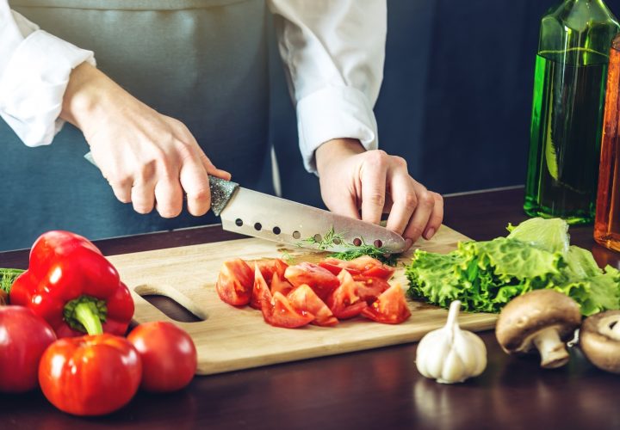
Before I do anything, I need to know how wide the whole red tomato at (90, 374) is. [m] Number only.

0.07

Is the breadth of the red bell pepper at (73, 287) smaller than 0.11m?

yes

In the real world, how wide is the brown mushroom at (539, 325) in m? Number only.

0.06

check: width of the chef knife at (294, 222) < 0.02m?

no

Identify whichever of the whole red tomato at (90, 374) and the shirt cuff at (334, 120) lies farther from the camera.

shirt cuff

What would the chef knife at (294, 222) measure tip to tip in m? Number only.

0.30

